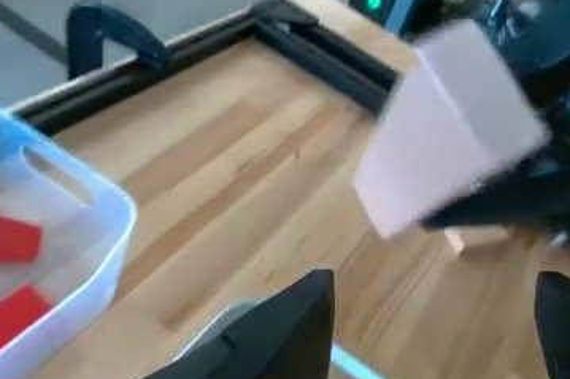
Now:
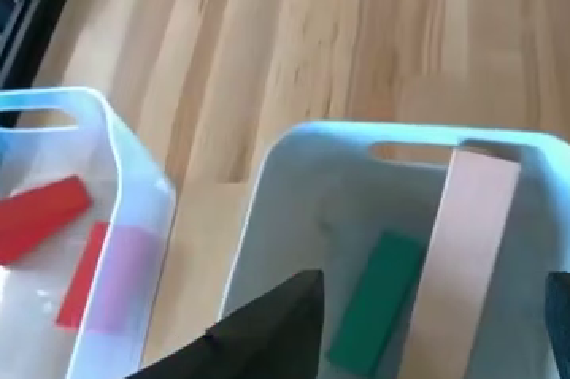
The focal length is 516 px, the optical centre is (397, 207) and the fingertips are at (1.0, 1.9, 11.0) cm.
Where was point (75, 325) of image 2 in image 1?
out of view
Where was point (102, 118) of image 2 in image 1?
[123, 215]
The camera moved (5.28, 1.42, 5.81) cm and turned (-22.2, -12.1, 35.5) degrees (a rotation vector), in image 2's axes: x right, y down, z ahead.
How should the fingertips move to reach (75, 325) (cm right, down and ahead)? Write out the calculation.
In image 1: out of view, so can't triangulate
Estimated depth ~ 27.5 cm
Right of the camera ~ -17.4 cm
Down from the camera ~ 6.4 cm
Offset = (right, down, depth) - fingertips = (-17.4, 6.4, 27.5) - (1.0, 1.9, 11.0) = (-18.4, 4.5, 16.5) cm
Would the fingertips close on that exact spot? no
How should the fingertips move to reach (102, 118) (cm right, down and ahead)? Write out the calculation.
In image 1: (123, 215)
Lens distortion: small
Without the rotation = (123, 215) rotated by (22.2, 12.1, -35.5) degrees = (235, 147)
Parallax in x = 235 - 102 = 133 px
Pixels from centre = 235 - 397 = -162 px
Depth = (focal length * move right - pixels from centre * move ahead) / parallax = (516 * 5.28 - (-162) * 5.81) / 133 = (2724.48 - (-941.22)) / 133 = 3665.7 / 133 = 27.6 cm
Right of the camera ~ -16.0 cm
Down from the camera ~ -4.8 cm
Offset = (right, down, depth) - fingertips = (-16.0, -4.8, 27.6) - (1.0, 1.9, 11.0) = (-17.0, -6.7, 16.6) cm
Would the fingertips close on that exact spot? no
